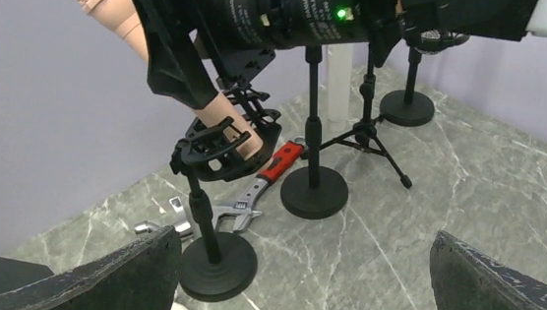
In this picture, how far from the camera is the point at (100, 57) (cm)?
Close to 62.4 cm.
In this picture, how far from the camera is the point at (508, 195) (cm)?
Close to 65.2 cm.
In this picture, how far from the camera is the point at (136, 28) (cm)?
Close to 37.2 cm.
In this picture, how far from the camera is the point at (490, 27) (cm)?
Close to 22.3 cm.
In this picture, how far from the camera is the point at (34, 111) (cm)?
Close to 60.3 cm.
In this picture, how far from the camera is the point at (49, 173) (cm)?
Close to 65.2 cm.
